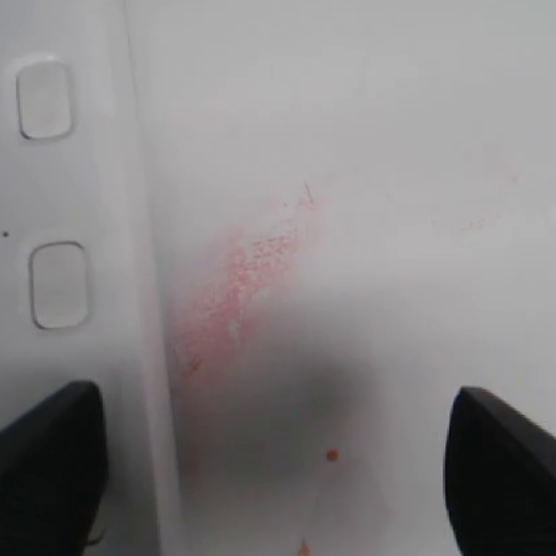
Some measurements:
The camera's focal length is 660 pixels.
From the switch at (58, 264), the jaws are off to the right as seen in the photo.
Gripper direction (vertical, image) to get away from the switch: down.
